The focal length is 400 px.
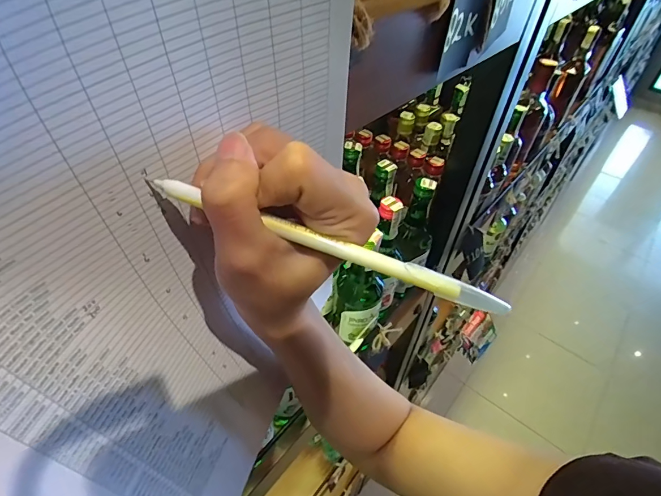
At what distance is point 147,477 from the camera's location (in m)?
0.183

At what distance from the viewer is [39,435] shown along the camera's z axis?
0.139 metres

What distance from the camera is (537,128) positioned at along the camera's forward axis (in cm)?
88.0

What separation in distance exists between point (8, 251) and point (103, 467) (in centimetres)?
9.7

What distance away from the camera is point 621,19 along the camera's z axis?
4.394 feet

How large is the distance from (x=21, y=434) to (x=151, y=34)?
137 mm

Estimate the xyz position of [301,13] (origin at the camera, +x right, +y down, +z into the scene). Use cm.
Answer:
(-1.1, -9.2, 15.6)

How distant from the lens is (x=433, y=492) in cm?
28.1

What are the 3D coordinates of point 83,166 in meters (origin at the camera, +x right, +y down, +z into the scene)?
(-0.078, -0.026, 0.127)

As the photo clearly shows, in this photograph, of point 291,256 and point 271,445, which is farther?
point 271,445

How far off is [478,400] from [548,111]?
1721 mm

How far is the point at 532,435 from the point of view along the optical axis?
203.7cm

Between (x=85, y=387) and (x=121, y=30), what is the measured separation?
127 millimetres

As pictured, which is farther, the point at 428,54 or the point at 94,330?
the point at 428,54

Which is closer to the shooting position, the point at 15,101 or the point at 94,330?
the point at 15,101

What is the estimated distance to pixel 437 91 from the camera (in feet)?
2.797

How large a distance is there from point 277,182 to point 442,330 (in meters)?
1.079

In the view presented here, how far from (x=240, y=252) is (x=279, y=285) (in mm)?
25

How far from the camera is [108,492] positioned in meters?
0.164

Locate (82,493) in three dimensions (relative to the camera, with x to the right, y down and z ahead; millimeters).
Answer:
(-95, 94, 154)

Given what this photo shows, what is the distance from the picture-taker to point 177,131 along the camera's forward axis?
0.485ft

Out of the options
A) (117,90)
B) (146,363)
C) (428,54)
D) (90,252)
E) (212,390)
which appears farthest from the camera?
(428,54)

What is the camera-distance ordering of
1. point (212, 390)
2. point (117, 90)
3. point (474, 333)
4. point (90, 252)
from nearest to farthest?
1. point (117, 90)
2. point (90, 252)
3. point (212, 390)
4. point (474, 333)
